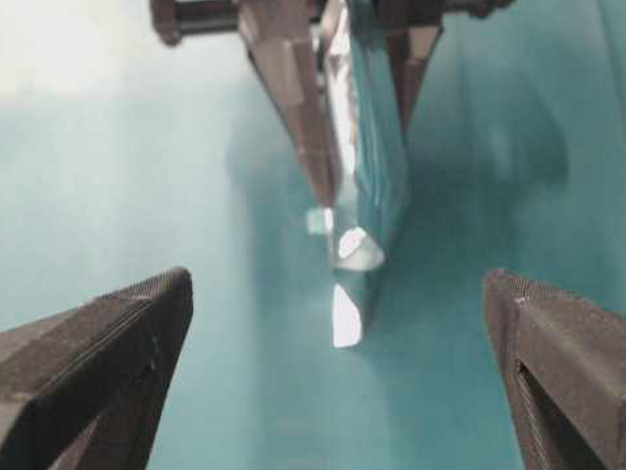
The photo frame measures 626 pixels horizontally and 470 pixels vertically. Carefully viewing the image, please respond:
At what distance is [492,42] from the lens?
1.399 ft

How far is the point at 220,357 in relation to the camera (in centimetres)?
37.6

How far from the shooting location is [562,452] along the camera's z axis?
12.3cm

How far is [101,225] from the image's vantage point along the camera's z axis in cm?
39.9

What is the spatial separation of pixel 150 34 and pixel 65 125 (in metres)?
0.063

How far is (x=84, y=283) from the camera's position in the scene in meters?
0.390

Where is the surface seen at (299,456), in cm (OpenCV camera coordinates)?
(-0.6, 9.4, 36.0)

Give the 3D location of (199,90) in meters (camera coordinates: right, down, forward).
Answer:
(-0.055, -0.071, 0.422)

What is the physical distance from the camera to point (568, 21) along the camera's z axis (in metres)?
0.430

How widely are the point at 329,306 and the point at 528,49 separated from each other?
0.165m

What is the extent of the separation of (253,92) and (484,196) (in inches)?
4.84

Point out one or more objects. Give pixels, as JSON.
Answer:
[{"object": "bag", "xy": [359, 128]}]

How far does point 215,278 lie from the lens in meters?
0.388

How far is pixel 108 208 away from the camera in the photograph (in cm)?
40.2

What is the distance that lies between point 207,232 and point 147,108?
0.072 metres

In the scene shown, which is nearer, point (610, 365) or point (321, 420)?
point (610, 365)
